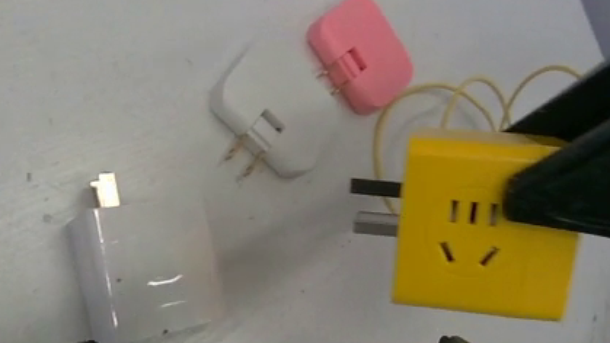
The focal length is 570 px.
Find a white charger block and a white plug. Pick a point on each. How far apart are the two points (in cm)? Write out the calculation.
White charger block: at (144, 255), depth ≈ 23.1 cm
White plug: at (274, 99), depth ≈ 29.8 cm
Difference across the image ≈ 9.5 cm
Depth difference = 29.8 − 23.1 = 6.7 cm
Distance = √(difference across the image² + depth difference²) = √(9.5² + 6.7²) = 11.6 cm
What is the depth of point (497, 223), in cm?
18.1
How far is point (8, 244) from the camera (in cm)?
22.8
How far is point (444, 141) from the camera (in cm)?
18.3
